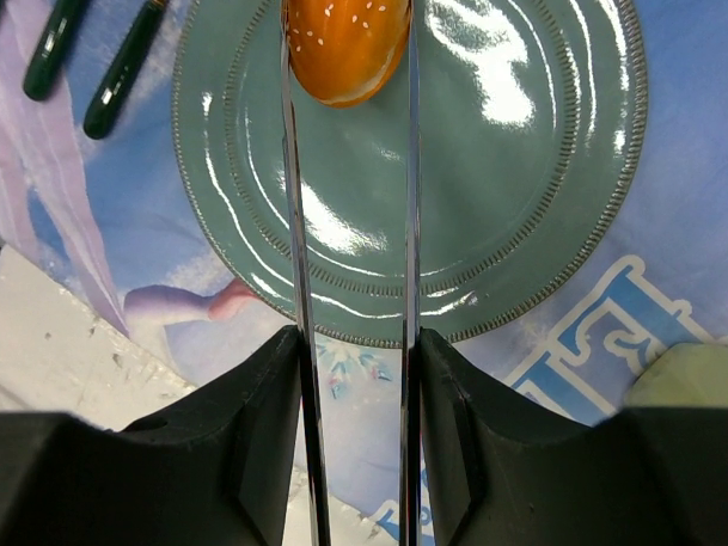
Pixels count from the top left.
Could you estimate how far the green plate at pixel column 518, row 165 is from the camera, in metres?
0.220 m.

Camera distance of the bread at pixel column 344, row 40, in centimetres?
17.5 cm.

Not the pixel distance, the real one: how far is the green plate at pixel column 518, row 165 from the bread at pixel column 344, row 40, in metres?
0.099 m.

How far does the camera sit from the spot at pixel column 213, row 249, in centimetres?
25.4 cm.

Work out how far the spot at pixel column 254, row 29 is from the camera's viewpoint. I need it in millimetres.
227 mm.

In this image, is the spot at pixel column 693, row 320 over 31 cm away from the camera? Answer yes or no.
No.

